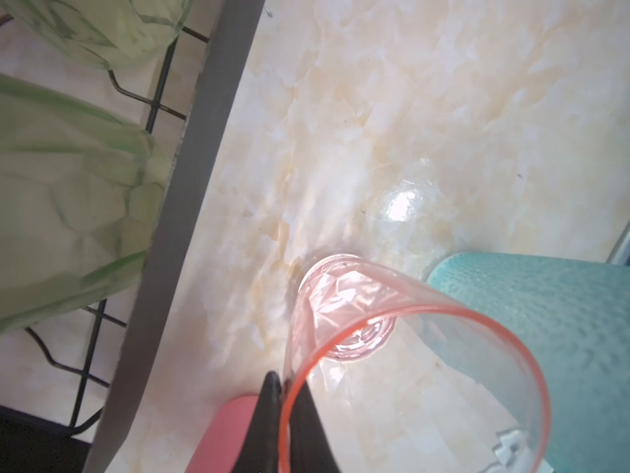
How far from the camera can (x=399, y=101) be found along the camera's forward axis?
16.4 cm

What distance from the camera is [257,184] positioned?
0.513ft

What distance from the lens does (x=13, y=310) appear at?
0.185ft

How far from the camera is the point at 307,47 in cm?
15.1

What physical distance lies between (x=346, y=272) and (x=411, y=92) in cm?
10.8

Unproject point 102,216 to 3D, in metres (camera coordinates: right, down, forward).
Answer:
(-0.066, -0.006, 0.075)

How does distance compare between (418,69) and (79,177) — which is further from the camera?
(418,69)

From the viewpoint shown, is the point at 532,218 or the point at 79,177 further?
the point at 532,218

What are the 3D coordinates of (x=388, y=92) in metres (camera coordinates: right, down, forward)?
(0.042, -0.079, 0.162)

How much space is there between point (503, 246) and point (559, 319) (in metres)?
0.10

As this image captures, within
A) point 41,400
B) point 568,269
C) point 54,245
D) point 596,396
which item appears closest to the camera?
point 54,245

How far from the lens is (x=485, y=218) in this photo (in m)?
0.18

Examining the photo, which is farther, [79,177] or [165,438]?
[165,438]

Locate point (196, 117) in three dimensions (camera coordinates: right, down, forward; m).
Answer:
(-0.041, -0.038, 0.087)

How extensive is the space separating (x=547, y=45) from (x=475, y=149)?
68 mm

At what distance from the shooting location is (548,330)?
10.1 cm

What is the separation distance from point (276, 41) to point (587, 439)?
19.4cm

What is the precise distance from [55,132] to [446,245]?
0.641 feet

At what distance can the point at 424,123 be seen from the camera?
168 mm

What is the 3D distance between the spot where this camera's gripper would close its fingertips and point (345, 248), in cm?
9.4

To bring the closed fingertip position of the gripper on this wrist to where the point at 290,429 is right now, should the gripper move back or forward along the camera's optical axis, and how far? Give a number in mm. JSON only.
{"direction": "back", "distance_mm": 21}

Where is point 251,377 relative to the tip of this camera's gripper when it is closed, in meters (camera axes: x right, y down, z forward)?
(-0.031, 0.037, 0.079)

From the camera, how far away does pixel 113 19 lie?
0.09m

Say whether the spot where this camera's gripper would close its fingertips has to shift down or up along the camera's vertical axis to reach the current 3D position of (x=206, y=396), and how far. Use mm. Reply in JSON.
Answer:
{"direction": "down", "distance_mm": 49}

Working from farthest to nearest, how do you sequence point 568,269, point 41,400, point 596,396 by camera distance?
point 41,400, point 568,269, point 596,396

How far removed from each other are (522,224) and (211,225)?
0.20 m

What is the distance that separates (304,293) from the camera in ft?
0.55
